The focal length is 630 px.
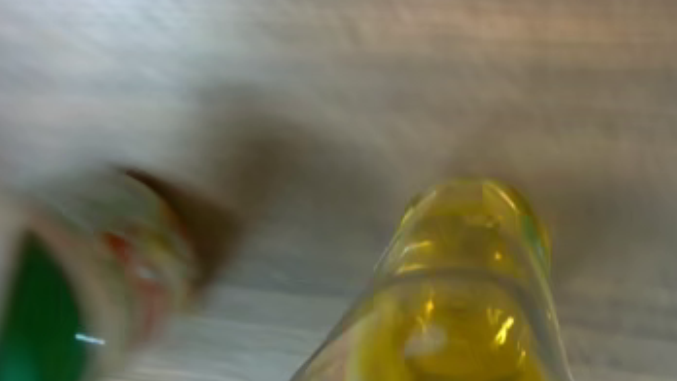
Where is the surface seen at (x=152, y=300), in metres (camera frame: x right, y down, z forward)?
(-0.055, 0.034, 0.197)

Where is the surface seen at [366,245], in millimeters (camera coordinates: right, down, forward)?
(10, 19, 211)

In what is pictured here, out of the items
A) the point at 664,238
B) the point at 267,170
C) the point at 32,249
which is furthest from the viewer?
the point at 267,170

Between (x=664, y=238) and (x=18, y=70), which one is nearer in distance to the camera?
(x=664, y=238)

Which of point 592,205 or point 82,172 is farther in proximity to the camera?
point 82,172

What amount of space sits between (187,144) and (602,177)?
135 millimetres

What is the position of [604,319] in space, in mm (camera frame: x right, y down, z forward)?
(86, 42, 193)

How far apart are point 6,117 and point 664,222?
223 mm

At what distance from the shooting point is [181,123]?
220 millimetres

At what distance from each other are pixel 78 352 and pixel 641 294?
0.163 metres

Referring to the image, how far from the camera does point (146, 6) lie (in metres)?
0.215

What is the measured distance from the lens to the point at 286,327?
22.5 cm

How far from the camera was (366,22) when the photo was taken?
0.196 m

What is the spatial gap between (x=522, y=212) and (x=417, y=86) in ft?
0.167

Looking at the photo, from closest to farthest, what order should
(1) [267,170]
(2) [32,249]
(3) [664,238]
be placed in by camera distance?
(2) [32,249] → (3) [664,238] → (1) [267,170]

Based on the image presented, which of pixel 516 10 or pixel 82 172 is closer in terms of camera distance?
pixel 516 10

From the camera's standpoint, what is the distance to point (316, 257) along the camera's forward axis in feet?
0.711

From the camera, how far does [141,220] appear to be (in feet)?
0.671

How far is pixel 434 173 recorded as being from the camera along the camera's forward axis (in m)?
0.199

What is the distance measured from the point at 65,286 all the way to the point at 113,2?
3.88 inches

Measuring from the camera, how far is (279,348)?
228mm

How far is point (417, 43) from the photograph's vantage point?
0.193 m
